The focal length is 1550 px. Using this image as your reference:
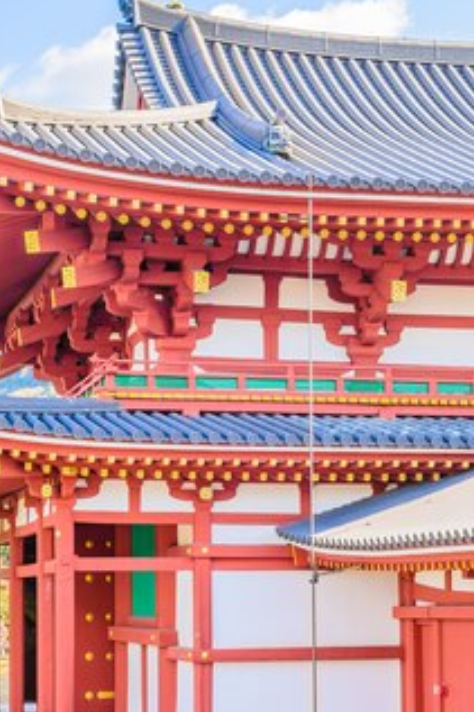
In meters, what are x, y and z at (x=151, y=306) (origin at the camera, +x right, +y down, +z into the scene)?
(-0.99, -0.57, 18.10)

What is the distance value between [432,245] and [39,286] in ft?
17.9

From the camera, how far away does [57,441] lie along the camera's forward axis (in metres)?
15.6

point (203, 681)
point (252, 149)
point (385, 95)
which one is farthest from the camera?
point (385, 95)

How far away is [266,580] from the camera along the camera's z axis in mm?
17072

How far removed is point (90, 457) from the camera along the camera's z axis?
15883 millimetres

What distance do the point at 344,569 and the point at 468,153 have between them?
677 centimetres

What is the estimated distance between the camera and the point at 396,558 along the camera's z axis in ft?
46.1

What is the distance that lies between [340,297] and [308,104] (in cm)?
492

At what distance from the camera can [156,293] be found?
18.2m

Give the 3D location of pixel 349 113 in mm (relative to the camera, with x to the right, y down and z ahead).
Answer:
(1626, -3494, 22800)

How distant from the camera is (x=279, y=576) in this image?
56.1 feet

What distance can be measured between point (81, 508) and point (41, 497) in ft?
2.33

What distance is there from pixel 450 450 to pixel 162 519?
3276 mm

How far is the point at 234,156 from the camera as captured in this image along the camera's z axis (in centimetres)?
1888

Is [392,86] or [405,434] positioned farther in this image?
[392,86]

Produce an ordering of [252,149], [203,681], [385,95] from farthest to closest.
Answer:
[385,95] → [252,149] → [203,681]

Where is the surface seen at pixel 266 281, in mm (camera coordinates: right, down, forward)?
(351, -883, 18753)

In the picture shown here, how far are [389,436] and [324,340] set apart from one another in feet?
7.08

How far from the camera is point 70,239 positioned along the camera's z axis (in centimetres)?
1769

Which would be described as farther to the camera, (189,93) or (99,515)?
(189,93)

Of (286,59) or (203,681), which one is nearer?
(203,681)

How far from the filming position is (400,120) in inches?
897
